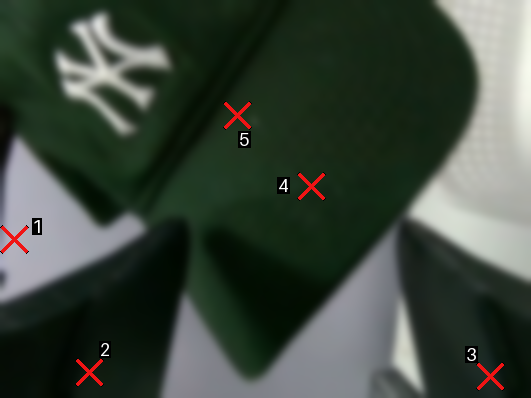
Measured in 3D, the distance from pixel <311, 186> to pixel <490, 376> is 7 centimetres.
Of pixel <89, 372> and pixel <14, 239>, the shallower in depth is pixel <89, 372>.
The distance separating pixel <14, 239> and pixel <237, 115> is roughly 47 centimetres.
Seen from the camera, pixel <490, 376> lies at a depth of 8 centimetres.
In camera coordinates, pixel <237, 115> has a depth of 15 centimetres.
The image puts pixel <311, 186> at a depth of 14 centimetres.
